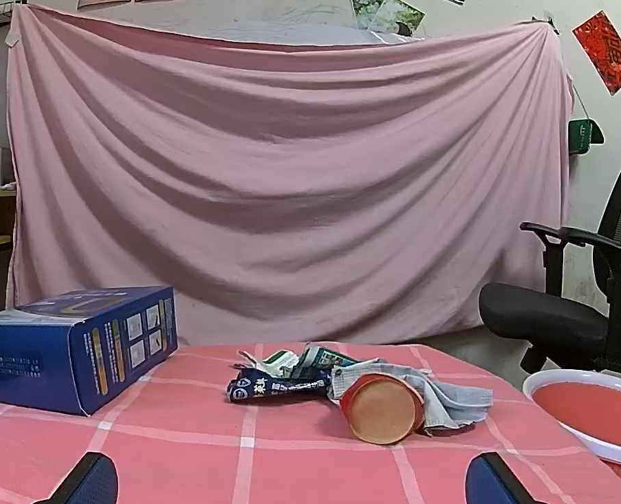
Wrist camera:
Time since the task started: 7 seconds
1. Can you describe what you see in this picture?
A blue box, some crumpled wrappers, a grey cloth and a red cup-like container lie on a covered surface, with a pink sheet hanging behind and a black chair to the right.
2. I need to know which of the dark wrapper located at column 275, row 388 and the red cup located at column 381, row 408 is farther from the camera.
dark wrapper
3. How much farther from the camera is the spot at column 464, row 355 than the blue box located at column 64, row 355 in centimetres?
113
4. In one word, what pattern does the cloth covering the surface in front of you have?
Checked
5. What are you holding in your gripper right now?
Nothing, it's empty
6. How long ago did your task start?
The task started 7 seconds ago.
